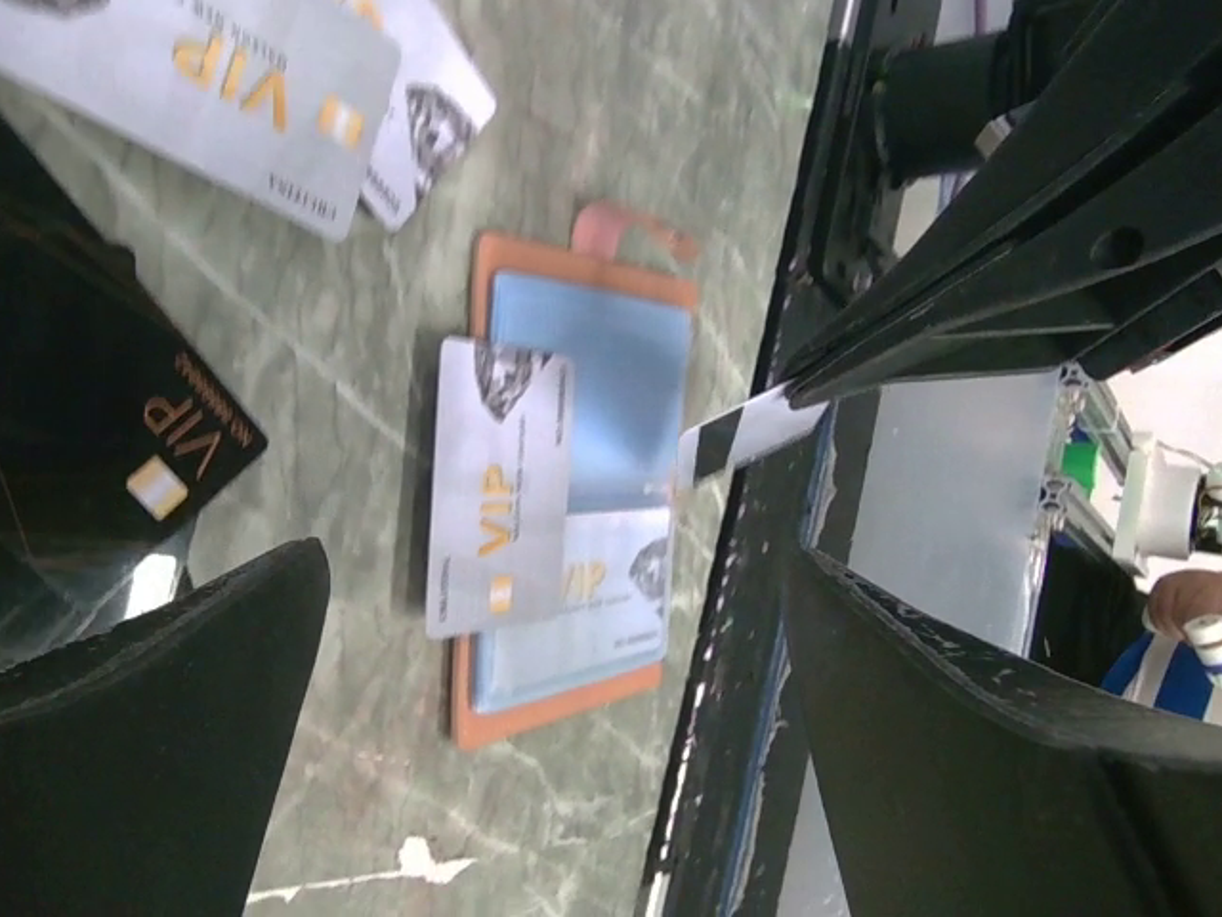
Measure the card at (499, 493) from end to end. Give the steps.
Real size ≈ 8.5 cm
Edges: (492, 627), (507, 348)
Size in pixels = √((507 - 492)² + (627 - 348)²) = 279 px
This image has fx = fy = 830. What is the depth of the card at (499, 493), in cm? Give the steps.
Distance = focal length × real size / size in pixels = 830 × 8.5 / 279 = 25.3 cm
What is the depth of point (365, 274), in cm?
22.1
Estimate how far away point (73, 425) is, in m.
0.166
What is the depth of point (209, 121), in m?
0.179
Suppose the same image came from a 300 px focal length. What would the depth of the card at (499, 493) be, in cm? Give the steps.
Distance = focal length × real size / size in pixels = 300 × 8.5 / 279 = 9.1 cm
